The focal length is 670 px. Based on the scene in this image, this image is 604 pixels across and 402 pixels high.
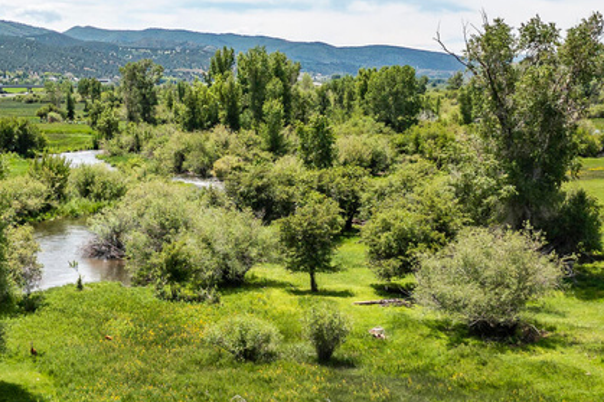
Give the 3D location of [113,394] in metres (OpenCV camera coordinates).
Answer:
(-9.17, 9.49, 30.79)

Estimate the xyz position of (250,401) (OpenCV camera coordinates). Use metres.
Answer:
(-2.50, 9.47, 30.88)

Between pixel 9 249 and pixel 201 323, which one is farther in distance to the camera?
pixel 201 323

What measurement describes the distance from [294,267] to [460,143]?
73.2 ft

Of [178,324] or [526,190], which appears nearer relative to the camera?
[178,324]

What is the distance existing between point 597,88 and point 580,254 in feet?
46.6

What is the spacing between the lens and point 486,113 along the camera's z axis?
65270mm

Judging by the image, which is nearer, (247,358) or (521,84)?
(247,358)

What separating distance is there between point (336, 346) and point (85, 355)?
14.4 metres

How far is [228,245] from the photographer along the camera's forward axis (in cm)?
5674

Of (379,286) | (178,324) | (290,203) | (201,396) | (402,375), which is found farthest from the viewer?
(290,203)

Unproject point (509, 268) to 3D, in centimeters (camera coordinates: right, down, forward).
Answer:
(1182, 436, 4392)

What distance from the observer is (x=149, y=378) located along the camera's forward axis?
33318 millimetres

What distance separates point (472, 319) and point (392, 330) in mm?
4614

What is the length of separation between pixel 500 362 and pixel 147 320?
848 inches

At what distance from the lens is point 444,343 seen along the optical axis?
4225 centimetres

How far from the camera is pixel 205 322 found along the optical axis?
4444cm

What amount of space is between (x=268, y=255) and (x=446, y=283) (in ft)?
60.0

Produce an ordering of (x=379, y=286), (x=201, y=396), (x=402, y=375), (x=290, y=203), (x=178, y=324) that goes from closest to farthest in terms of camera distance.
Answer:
1. (x=201, y=396)
2. (x=402, y=375)
3. (x=178, y=324)
4. (x=379, y=286)
5. (x=290, y=203)

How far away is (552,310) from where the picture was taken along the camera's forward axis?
51.6m

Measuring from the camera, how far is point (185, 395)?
31.3 metres

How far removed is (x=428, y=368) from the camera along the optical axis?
125 ft

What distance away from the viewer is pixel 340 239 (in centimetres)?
7878
